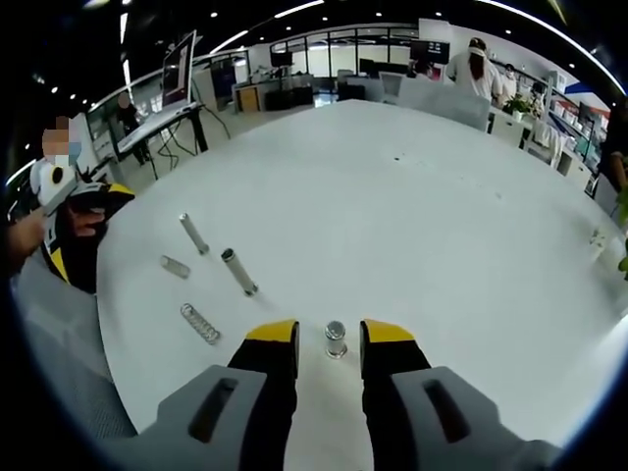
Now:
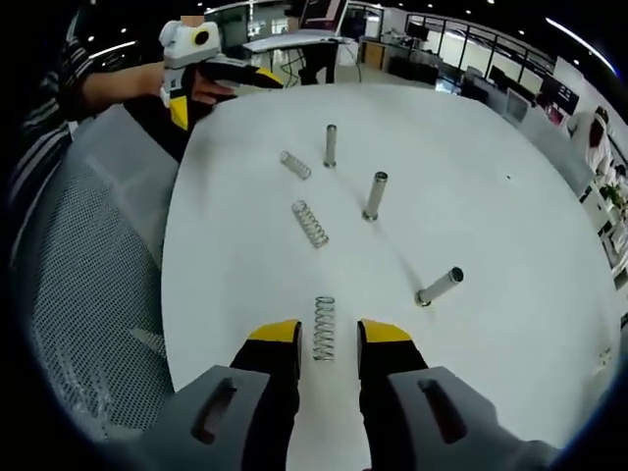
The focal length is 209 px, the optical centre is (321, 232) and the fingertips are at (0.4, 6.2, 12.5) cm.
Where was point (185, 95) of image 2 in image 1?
[60, 245]
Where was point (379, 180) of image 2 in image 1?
[226, 260]
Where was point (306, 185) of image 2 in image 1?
[189, 283]
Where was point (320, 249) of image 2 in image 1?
[216, 344]
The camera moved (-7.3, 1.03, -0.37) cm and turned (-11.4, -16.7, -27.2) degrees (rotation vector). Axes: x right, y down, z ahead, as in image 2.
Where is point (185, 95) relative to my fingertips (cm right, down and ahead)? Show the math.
In image 1: (60, 245)
Lens distortion: too large to triangulate
Estimated depth ~ 15.8 cm
Right of the camera ~ -15.3 cm
Down from the camera ~ -15.4 cm
From the fingertips = (right, down, depth) - fingertips = (-15.3, -15.4, 15.8) - (0.4, 6.2, 12.5) = (-15.7, -21.6, 3.3) cm
If I closed now, would that point be between the fingertips? no
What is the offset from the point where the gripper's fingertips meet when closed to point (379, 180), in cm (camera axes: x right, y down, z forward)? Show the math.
In image 1: (226, 260)
Lens distortion: too large to triangulate
Estimated depth ~ 16.9 cm
Right of the camera ~ 4.9 cm
Down from the camera ~ -4.5 cm
From the fingertips = (right, down, depth) - fingertips = (4.9, -4.5, 16.9) - (0.4, 6.2, 12.5) = (4.5, -10.7, 4.4) cm
If I closed now, would that point be between the fingertips? no
